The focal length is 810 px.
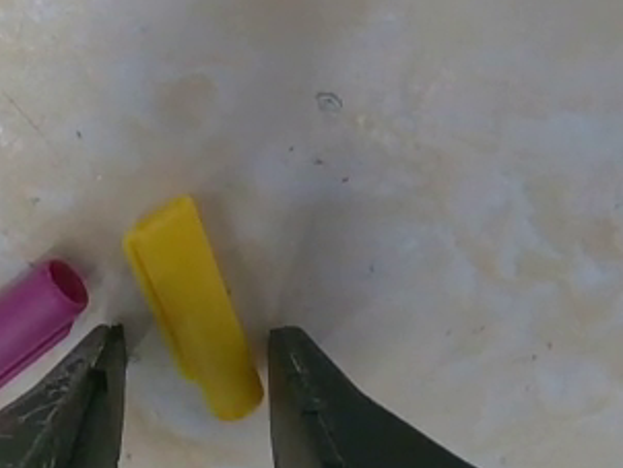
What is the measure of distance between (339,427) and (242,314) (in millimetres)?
57

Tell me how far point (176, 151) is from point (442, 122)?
4.5cm

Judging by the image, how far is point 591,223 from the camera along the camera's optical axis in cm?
14.8

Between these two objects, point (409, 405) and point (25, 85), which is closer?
point (25, 85)

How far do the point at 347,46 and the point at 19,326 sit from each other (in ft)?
0.237

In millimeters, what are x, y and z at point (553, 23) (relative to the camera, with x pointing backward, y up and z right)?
(-133, 33, 38)

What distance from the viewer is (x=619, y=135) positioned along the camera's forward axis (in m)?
0.142

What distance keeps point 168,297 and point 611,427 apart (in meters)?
0.093

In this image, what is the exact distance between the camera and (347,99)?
13.4 centimetres

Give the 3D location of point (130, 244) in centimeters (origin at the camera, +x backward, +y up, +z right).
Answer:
(-13.4, -0.2, -3.0)

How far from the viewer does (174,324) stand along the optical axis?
0.140m

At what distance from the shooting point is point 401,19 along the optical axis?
129 millimetres

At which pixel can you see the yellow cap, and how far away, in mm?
(197,308), 138 mm

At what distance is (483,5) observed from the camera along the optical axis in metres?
0.130

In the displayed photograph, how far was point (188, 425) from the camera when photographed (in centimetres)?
15.7

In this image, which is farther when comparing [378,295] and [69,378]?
[378,295]

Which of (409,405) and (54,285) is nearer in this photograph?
(54,285)

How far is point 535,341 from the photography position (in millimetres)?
158
